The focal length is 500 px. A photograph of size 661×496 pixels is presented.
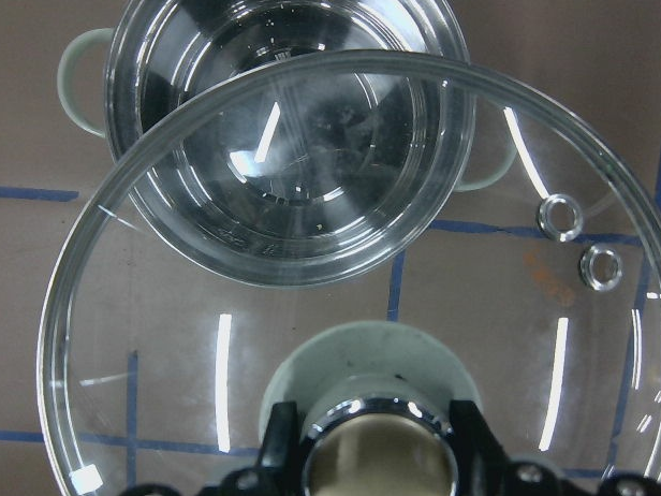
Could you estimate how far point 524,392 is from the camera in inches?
19.08

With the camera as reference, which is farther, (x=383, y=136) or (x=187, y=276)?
(x=187, y=276)

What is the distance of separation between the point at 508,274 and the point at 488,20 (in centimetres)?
23.0

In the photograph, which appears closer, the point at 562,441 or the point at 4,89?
the point at 4,89

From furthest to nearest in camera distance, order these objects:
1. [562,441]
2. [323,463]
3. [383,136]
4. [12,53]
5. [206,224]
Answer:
[562,441] → [12,53] → [383,136] → [206,224] → [323,463]

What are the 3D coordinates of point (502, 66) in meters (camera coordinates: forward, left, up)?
(0.447, -0.155, 0.163)

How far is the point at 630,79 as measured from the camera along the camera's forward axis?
1.468 ft

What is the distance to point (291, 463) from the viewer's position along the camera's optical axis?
0.428ft

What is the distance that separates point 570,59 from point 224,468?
1.649 ft

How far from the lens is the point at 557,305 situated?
0.474 m

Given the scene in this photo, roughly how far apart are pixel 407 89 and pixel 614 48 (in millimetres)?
214

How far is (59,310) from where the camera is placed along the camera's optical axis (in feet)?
0.604

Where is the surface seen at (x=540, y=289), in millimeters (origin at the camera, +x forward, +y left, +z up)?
(472, -199, -39)

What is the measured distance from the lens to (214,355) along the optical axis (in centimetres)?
47.5

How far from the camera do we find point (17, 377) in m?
0.486

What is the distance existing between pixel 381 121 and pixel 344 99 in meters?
0.034

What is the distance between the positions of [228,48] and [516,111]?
0.937 ft

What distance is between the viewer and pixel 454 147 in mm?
332

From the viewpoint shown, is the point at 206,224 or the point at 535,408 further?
the point at 535,408

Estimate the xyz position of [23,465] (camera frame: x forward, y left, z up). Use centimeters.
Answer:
(49.6, 30.6, -21.7)

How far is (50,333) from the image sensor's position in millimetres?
184

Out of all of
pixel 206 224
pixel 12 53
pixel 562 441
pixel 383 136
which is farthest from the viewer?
pixel 562 441

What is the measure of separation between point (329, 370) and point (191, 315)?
1.161ft
